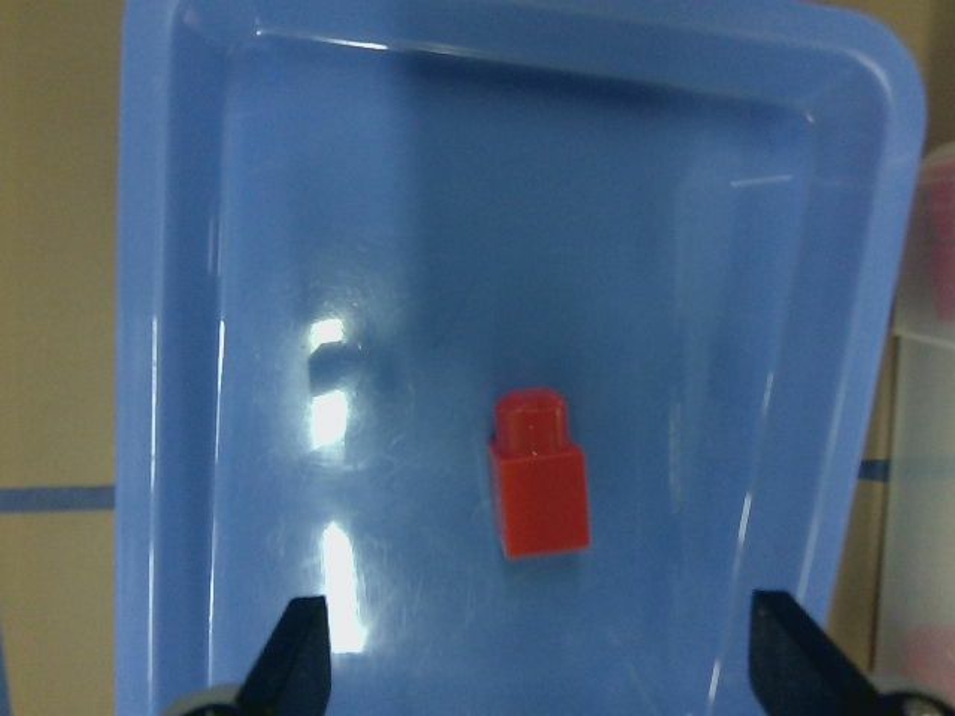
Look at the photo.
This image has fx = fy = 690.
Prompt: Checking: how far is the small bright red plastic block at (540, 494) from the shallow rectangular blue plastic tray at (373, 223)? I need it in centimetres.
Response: 12.2

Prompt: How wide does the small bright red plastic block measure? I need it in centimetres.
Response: 3.3

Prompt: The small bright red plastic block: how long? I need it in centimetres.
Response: 6.3

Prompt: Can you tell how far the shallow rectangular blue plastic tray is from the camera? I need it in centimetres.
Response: 26.9

